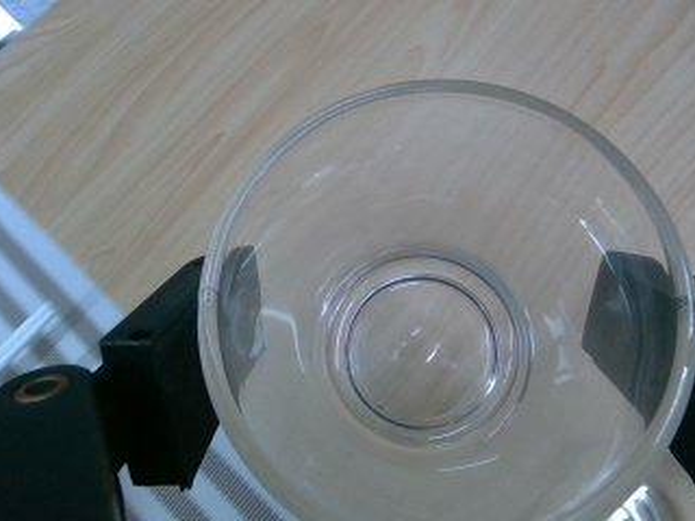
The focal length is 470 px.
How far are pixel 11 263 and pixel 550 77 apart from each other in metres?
0.332

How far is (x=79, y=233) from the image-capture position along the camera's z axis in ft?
0.948

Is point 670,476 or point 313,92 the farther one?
point 313,92

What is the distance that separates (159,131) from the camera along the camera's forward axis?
0.301 meters

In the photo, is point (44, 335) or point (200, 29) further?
point (200, 29)

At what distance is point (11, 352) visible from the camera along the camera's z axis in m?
0.233

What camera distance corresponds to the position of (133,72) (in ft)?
1.054

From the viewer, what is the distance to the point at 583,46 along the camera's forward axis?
0.260 meters

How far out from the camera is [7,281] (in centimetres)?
28.7

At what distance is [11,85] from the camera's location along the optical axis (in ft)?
1.111

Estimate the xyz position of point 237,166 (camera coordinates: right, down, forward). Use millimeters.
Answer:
(-64, -56, 282)

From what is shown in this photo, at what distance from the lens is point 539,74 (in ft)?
0.852

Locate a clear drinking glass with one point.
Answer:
[433, 326]

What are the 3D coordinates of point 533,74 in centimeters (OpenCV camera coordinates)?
(10.6, -10.6, 26.1)

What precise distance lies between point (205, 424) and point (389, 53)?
0.261 metres

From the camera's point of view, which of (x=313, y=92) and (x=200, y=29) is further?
(x=200, y=29)

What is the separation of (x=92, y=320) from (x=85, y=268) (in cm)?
3.3

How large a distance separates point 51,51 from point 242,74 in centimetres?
15.0
